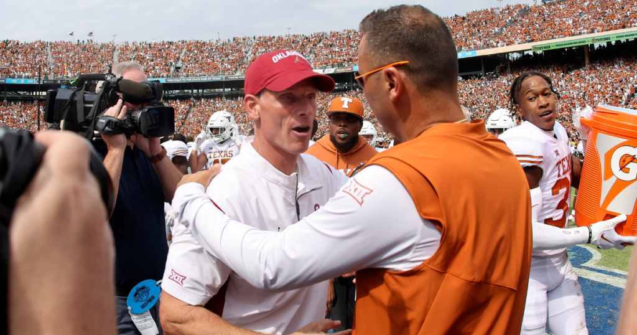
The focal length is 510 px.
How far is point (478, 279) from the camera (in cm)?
96.5
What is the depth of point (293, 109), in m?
1.356
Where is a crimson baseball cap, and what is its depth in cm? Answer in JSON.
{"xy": [282, 73], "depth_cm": 130.3}
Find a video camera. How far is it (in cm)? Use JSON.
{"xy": [107, 95], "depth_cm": 169.0}
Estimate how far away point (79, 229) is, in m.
0.573
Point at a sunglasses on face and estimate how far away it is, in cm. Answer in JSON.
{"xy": [362, 76], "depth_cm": 115.8}
